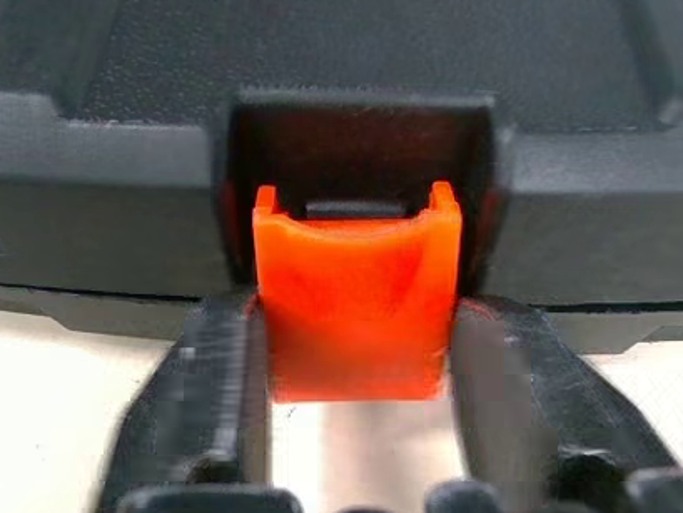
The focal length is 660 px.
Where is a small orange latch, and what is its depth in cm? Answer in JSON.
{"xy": [356, 293], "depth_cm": 9.8}
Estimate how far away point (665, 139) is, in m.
0.085
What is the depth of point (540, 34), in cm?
9.5
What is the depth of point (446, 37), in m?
0.096
